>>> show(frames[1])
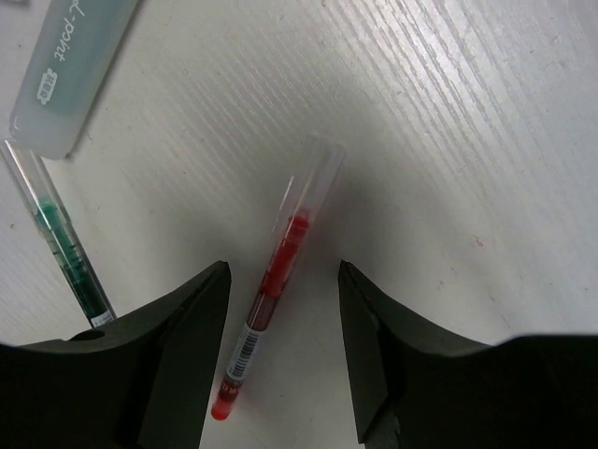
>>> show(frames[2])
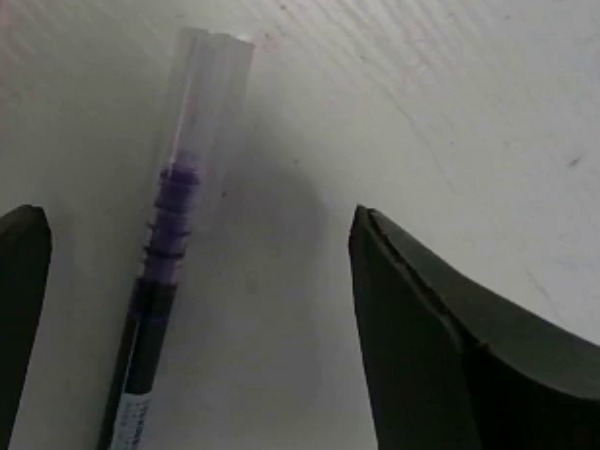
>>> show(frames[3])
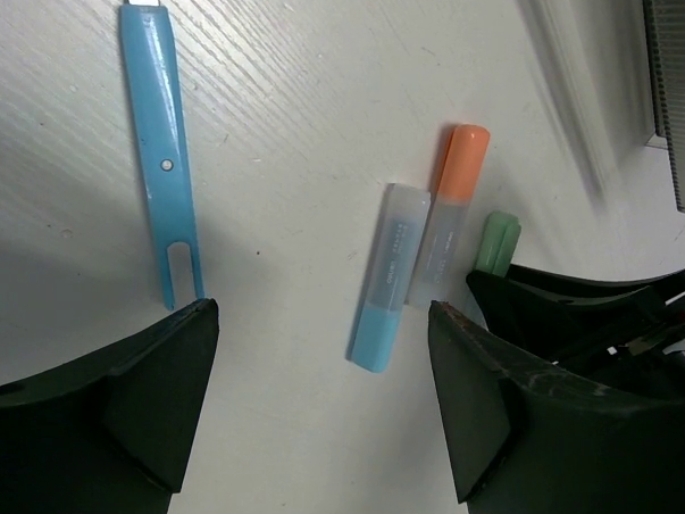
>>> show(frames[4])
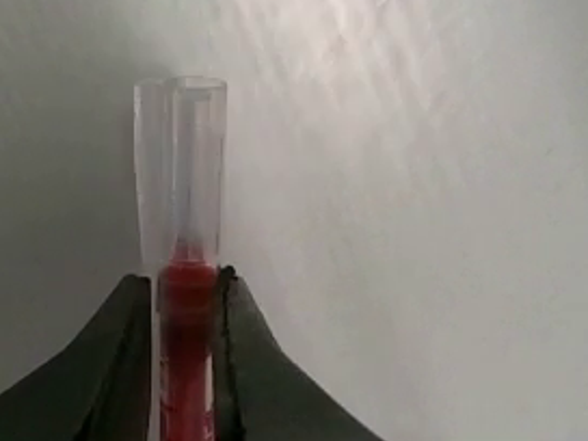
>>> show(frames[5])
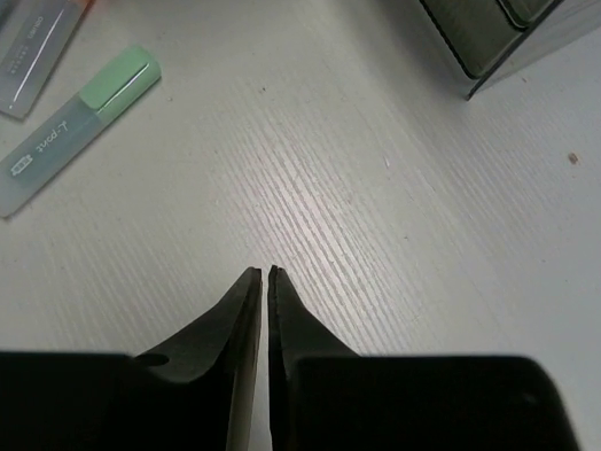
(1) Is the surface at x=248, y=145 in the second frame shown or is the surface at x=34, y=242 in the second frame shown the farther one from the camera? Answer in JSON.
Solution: {"answer": "surface at x=248, y=145 in the second frame shown"}
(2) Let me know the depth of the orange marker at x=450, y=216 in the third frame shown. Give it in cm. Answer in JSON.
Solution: {"answer_cm": 27.0}
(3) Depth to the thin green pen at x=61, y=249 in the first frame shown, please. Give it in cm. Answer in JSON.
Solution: {"answer_cm": 16.0}
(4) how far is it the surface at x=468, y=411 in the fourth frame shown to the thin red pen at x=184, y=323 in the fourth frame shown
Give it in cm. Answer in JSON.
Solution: {"answer_cm": 8.5}
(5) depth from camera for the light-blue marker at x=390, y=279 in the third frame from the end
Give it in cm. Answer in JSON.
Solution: {"answer_cm": 26.2}
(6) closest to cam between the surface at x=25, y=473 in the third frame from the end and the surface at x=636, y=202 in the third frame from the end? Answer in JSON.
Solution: {"answer": "surface at x=25, y=473 in the third frame from the end"}
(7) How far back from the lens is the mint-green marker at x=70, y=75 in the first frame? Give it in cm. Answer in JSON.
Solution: {"answer_cm": 12.8}
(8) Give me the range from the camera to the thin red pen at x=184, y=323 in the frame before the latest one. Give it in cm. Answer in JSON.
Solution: {"answer_cm": 13.3}
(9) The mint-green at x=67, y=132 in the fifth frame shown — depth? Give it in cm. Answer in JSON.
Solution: {"answer_cm": 23.4}
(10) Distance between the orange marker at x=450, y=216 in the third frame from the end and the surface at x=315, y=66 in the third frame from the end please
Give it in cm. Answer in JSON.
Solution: {"answer_cm": 11.9}
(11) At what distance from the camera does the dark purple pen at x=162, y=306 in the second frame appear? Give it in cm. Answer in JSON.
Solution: {"answer_cm": 17.2}
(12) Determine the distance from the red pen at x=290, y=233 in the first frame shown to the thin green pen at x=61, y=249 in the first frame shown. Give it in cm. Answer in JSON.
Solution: {"answer_cm": 10.3}
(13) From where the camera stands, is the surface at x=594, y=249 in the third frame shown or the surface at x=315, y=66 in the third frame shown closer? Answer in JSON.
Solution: {"answer": "surface at x=315, y=66 in the third frame shown"}
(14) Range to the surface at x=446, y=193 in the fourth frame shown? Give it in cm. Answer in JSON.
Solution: {"answer_cm": 17.8}
